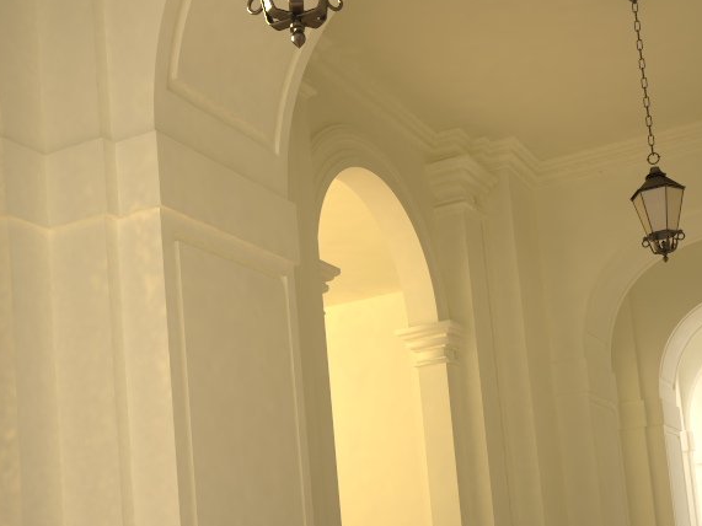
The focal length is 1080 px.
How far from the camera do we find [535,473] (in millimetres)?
12417

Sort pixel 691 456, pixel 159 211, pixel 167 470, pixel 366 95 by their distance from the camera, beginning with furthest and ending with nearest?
pixel 691 456 > pixel 366 95 > pixel 159 211 > pixel 167 470

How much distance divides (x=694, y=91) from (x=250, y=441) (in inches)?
320

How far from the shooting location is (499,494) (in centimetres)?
1204

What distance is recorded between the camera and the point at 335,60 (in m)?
11.1

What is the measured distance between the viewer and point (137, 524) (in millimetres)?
5742

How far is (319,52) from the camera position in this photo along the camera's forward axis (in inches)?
426

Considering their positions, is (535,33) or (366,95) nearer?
(535,33)

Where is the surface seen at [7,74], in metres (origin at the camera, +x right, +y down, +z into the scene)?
(-1.89, -1.01, 6.36)

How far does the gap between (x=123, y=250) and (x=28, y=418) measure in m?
1.06

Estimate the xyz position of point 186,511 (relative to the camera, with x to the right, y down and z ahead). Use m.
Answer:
(-0.88, 1.32, 5.68)

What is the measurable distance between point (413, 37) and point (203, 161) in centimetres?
485

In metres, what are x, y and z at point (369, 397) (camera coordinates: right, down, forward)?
(0.33, 2.48, 19.87)

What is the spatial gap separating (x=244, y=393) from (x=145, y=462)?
843 millimetres

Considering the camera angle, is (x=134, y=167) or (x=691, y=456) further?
(x=691, y=456)

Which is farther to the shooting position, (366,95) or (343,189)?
(343,189)

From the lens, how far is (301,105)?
964cm

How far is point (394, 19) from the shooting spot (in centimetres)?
1054

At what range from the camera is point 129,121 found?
6.34m

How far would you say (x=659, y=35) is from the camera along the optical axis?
11165 millimetres

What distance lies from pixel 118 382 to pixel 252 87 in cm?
223

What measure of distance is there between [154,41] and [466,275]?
679cm

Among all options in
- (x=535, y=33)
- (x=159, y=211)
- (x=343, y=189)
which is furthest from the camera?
(x=343, y=189)
